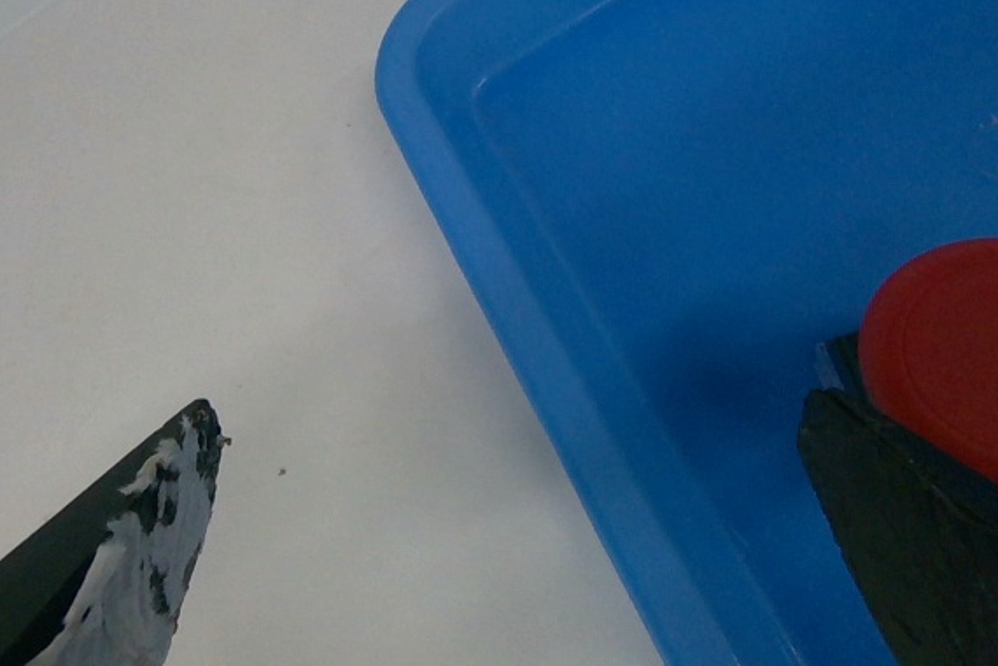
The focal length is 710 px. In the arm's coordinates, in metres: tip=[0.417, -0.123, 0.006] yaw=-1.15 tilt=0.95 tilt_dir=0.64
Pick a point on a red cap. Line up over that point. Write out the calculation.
Red cap: pixel (935, 351)
Spot straight below the gripper: (591, 467)
Error right in the picture ≈ 0.060 m
Error up in the picture ≈ 0.009 m
Picture right, in the arm's axes = (cos(yaw), sin(yaw)) = (cos(-1.15), sin(-1.15)) = (0.408, -0.913)
Picture up, in the arm's axes = (-sin(yaw), cos(yaw)) = (0.913, 0.408)
Move = error right × picture right + error up × picture up = 0.060 × (0.408, -0.913) + 0.009 × (0.913, 0.408) = (0.033, -0.051) m
Goal = tip + move = (0.417, -0.123) + (0.033, -0.051) = (0.450, -0.174) m
Length of the move = √(0.033² + (-0.051)²) = 0.061 m
Lined up to begin with (within 0.02 m)? 0.061 ≥ 0.02, so no
